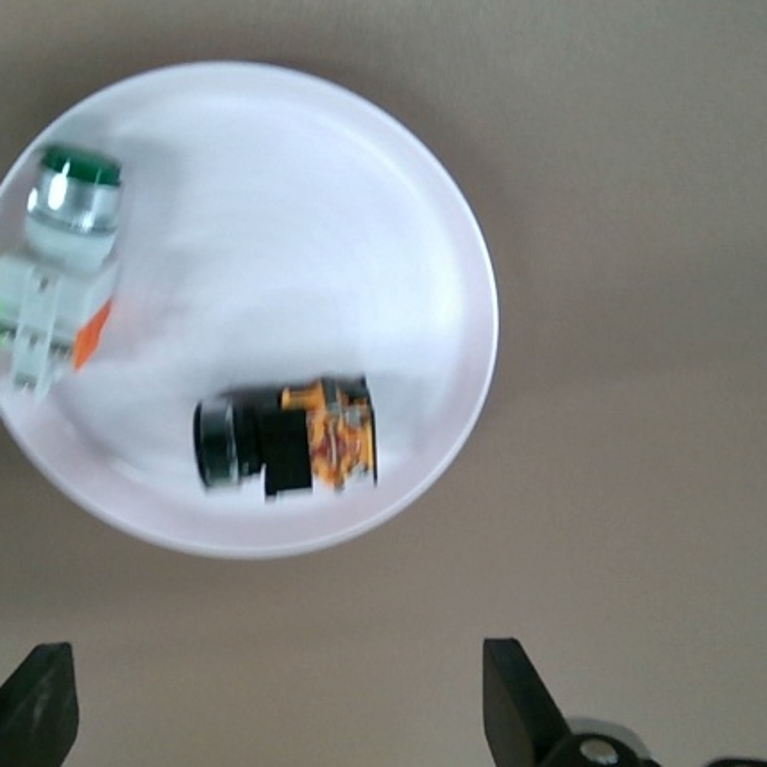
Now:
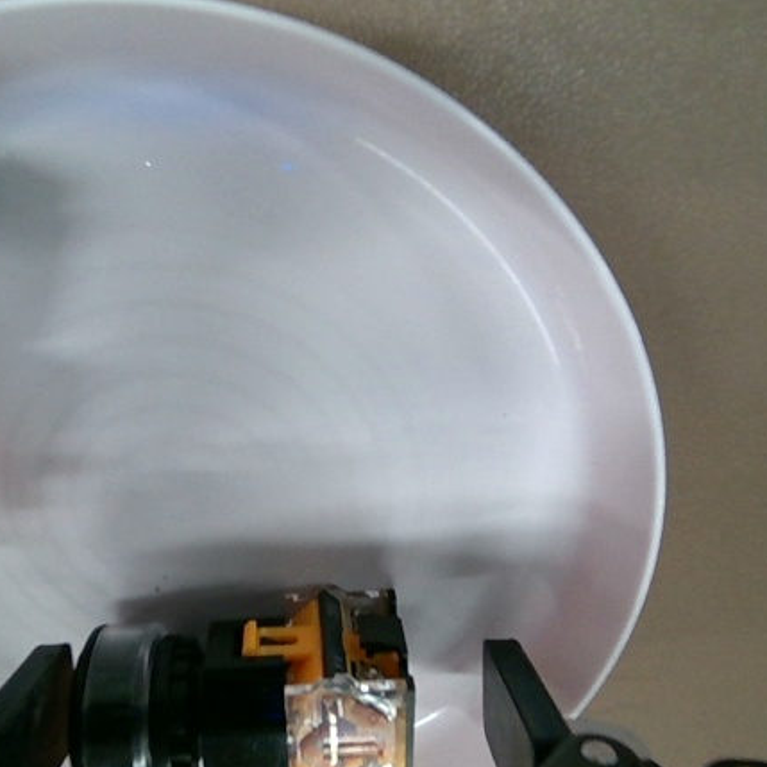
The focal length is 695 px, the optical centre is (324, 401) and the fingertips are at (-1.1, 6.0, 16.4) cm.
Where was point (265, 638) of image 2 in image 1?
[293, 394]
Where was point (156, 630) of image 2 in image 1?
[233, 399]
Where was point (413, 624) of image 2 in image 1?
[375, 397]
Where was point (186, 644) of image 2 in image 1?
[249, 409]
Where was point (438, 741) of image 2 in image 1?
[392, 471]
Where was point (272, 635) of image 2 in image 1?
[297, 393]
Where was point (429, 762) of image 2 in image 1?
[388, 477]
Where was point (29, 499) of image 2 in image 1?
[158, 331]
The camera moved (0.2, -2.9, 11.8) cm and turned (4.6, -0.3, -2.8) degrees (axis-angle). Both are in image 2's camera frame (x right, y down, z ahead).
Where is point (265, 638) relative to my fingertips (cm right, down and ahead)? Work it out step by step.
Match in image 1: (293, 394)
Lens distortion: small
Corrected for the turn = (293, 394) rotated by (-4.6, 0.3, 2.8) degrees = (296, 448)
Shift in y = 448 - 638 = -190 px
Pixels from centre = 448 - 401 = 47 px
Depth = (focal length × move down - pixels from centre × move ahead) / shift = (695 × (-2.9) - 47 × 11.8) / (-190) = (-2015.5 - 554.6) / (-190) = -2570.1 / (-190) = 13.5 cm
Right of the camera = (x - centre x) × depth / focal length = (265 - 324) × 13.5 / 695 = -1.1 cm
Down from the camera = (y - centre y) × depth / focal length = (638 - 401) × 13.5 / 695 = 4.6 cm
From the fingertips = (right, down, depth) - fingertips = (-1.1, 4.6, 13.5) - (-1.1, 6.0, 16.4) = (0.0, -1.4, -2.9) cm
Is that point where the fingertips would close? maybe
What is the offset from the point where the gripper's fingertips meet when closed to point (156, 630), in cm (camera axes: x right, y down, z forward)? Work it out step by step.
Match in image 1: (233, 399)
Lens distortion: small
Corrected for the turn = (233, 399) rotated by (-4.6, 0.3, 2.8) degrees = (235, 450)
Shift in y = 450 - 630 = -180 px
Pixels from centre = 450 - 401 = 49 px
Depth = (focal length × move down - pixels from centre × move ahead) / shift = (695 × (-2.9) - 49 × 11.8) / (-180) = (-2015.5 - 578.2) / (-180) = -2593.7 / (-180) = 14.4 cm
Right of the camera = (x - centre x) × depth / focal length = (156 - 324) × 14.4 / 695 = -3.5 cm
Down from the camera = (y - centre y) × depth / focal length = (630 - 401) × 14.4 / 695 = 4.7 cm
From the fingertips = (right, down, depth) - fingertips = (-3.5, 4.7, 14.4) - (-1.1, 6.0, 16.4) = (-2.4, -1.3, -2.0) cm
Is that point where the fingertips would close? maybe
